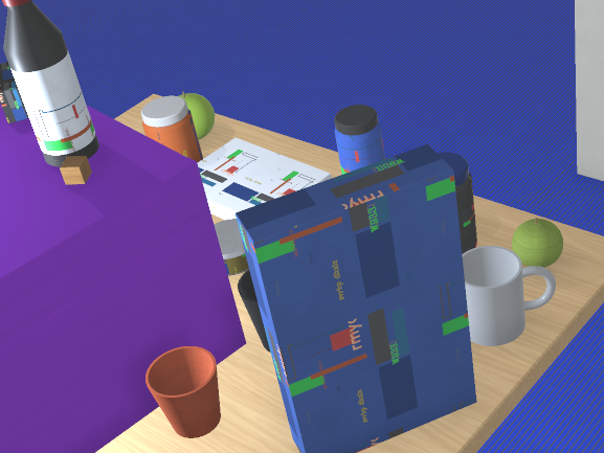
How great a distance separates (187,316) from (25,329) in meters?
0.201

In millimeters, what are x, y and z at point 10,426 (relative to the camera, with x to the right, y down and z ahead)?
(-293, 201, 1056)

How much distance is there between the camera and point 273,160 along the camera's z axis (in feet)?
4.977

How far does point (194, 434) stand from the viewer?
1.133 m

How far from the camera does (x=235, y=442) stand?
44.21 inches

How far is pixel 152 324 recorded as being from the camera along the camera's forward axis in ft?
3.723

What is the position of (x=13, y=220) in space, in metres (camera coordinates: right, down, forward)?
(-0.293, -0.006, 1.065)

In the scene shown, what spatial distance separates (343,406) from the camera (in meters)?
1.038

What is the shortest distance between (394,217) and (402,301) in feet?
0.326

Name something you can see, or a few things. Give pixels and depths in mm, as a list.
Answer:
- mug (502, 301): 1135 mm
- jar (172, 126): 1522 mm
- bottle (46, 78): 1073 mm
- cube (75, 170): 1087 mm

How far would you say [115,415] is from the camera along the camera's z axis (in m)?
1.147

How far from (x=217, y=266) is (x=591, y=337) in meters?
1.314

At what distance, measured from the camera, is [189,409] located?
1102mm

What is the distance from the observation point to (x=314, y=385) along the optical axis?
100.9 cm
